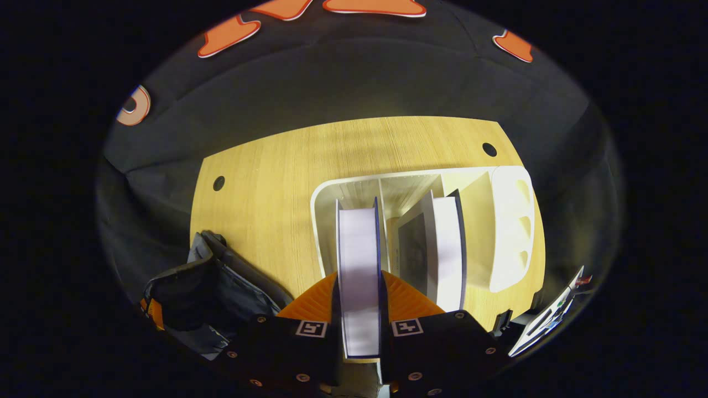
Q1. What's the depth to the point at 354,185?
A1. 22.5 centimeters

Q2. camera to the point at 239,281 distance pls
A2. 32.2 centimeters

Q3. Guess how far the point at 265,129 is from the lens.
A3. 43.4 centimeters

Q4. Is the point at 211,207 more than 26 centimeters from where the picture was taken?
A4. yes

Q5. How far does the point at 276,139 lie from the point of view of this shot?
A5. 47.7 centimeters

